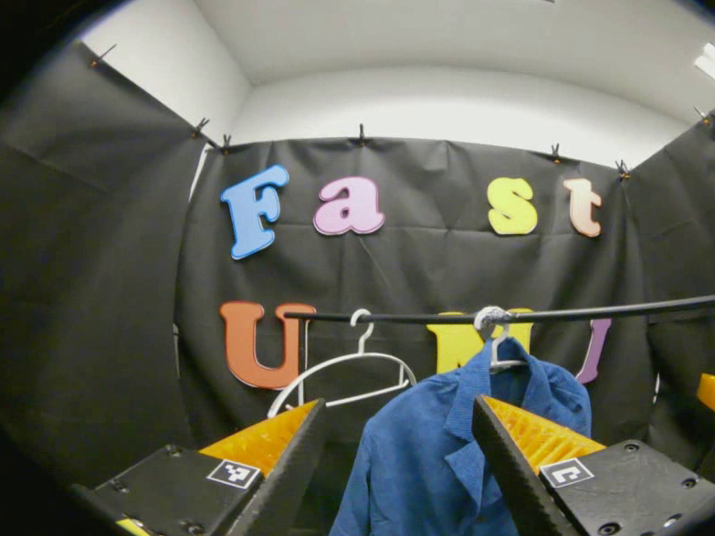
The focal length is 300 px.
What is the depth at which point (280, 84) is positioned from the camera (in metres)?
1.84

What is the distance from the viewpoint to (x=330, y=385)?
73.1 cm

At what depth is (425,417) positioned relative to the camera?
1.002 feet

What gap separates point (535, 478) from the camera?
0.06m

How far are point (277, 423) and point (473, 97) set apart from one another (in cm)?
201.2

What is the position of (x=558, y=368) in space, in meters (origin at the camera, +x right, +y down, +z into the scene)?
(0.281, 0.165, 0.320)

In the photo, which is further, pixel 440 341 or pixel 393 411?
pixel 440 341

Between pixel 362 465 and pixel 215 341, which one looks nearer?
pixel 362 465

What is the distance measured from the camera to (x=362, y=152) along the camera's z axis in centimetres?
93.8

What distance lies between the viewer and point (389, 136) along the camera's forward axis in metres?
1.02

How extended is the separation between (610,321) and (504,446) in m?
0.93

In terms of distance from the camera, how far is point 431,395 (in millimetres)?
318

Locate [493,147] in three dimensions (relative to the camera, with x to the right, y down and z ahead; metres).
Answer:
(0.484, -0.519, 0.913)

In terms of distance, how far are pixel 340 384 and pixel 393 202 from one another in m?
0.63

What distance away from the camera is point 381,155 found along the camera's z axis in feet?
3.06

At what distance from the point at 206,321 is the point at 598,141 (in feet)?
6.72

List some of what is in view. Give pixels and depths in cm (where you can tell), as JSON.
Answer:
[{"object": "blue shirt", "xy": [425, 461], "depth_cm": 28.0}, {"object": "black rail", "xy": [644, 309]}, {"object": "empty white hanger", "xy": [342, 374]}]

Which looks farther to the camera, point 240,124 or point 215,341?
point 240,124
